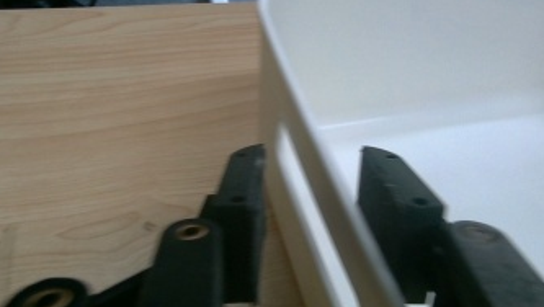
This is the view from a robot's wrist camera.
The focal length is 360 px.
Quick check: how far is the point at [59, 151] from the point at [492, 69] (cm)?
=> 26.9 centimeters
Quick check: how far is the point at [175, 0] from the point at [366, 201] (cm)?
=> 153.2 centimeters
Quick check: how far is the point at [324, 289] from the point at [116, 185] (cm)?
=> 12.6 centimeters
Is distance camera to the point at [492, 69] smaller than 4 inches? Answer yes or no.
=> no
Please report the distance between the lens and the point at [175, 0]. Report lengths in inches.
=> 56.4 inches
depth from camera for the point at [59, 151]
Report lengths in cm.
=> 19.8 centimeters
